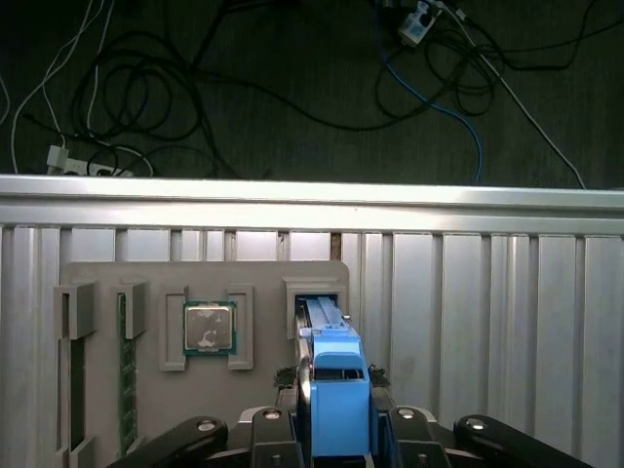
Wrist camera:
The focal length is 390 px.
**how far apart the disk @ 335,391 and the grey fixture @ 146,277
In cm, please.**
Approximately 19.1 cm

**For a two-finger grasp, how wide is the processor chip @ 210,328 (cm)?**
Approximately 3.5 cm

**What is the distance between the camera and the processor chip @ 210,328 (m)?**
Approximately 0.266 m

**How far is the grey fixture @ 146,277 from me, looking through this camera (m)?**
Approximately 0.274 m

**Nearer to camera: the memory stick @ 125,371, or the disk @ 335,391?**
The disk

